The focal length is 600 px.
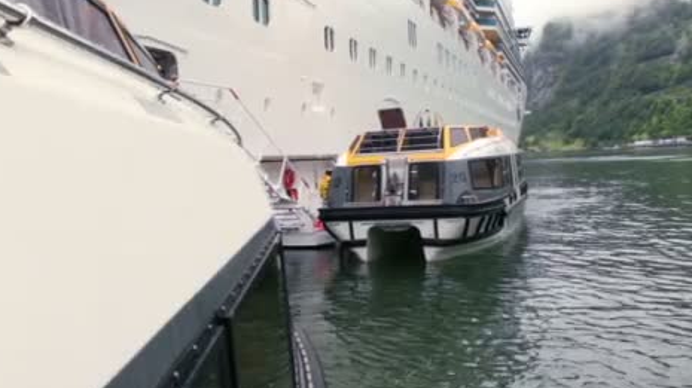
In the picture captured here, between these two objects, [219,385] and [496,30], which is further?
[496,30]

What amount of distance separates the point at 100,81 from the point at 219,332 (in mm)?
1005

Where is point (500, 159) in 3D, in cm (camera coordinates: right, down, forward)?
(366, -81, 1413)

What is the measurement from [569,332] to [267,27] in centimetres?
893

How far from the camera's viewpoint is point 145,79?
273cm

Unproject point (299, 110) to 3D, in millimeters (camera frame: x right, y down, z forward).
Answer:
(-1118, -2021, 14349)

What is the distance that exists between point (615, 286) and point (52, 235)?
9668 mm

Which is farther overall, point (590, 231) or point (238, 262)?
point (590, 231)

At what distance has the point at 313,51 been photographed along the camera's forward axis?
14867 millimetres

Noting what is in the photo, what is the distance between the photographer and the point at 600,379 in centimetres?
595

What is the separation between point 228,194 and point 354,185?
32.3 ft

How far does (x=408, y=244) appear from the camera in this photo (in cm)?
1360

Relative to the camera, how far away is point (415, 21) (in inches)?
971

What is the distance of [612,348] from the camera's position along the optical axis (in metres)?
6.74

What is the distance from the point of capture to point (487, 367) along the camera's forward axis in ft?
21.4

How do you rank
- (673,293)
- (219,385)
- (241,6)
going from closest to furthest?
1. (219,385)
2. (673,293)
3. (241,6)

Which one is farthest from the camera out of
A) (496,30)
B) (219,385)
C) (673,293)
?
(496,30)

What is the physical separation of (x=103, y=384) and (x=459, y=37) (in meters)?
35.5

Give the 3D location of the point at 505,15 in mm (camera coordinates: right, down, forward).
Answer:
(16123, -18095, 60013)

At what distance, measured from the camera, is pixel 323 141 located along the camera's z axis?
50.3ft

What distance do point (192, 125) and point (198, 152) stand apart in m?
0.28

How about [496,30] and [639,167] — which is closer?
[639,167]

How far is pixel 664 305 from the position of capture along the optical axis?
8.26 metres
